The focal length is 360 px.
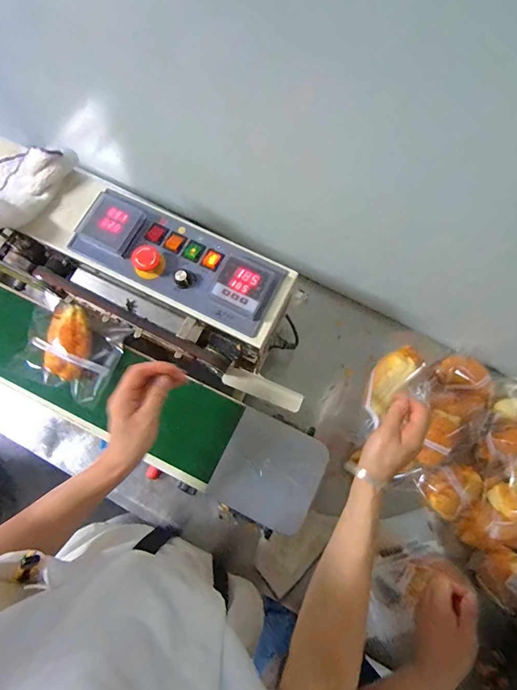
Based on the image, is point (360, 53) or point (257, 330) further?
point (360, 53)

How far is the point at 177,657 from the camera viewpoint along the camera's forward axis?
0.274 meters

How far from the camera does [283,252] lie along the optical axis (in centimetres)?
77.5

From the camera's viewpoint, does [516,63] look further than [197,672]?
Yes

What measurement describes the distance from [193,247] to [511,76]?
656mm

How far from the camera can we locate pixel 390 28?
1.928 ft

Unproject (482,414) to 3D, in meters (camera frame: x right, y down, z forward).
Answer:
(0.416, 0.129, 0.671)

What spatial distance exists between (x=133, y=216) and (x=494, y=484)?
0.742m

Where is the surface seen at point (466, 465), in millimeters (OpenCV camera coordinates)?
(387, 223, 672)

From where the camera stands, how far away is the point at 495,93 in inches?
26.59

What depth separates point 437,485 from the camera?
0.673 metres

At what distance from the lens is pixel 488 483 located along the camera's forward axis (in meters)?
0.639

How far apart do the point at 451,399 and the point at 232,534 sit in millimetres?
486

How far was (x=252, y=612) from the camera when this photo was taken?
0.546 meters

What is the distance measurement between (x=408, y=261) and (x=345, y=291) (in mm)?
198

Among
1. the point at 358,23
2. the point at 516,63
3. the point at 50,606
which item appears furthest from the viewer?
the point at 516,63

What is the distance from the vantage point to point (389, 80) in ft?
2.094

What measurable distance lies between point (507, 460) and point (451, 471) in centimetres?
9.3

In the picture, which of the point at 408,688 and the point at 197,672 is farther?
the point at 408,688

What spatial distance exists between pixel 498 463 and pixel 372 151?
627mm

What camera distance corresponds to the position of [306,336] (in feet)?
2.597

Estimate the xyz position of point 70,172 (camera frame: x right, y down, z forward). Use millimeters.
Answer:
(-281, -258, 539)

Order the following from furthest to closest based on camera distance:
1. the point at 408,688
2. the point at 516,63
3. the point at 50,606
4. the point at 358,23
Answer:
the point at 516,63
the point at 358,23
the point at 408,688
the point at 50,606
